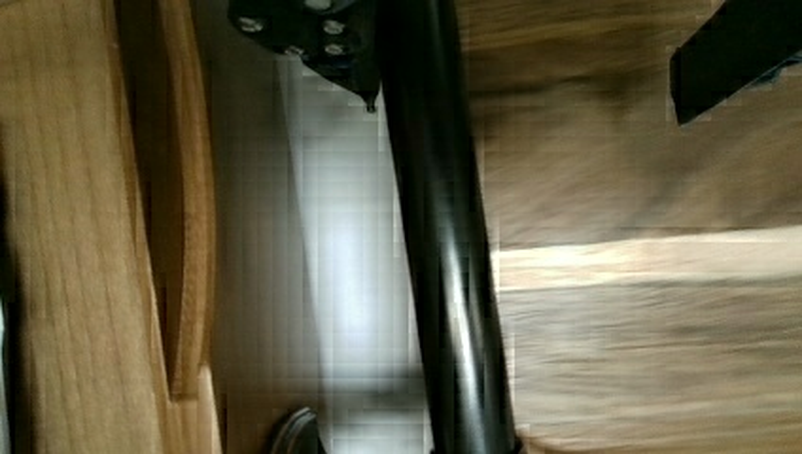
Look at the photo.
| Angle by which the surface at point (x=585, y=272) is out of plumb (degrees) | 90 degrees |
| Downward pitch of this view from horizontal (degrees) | 86 degrees |
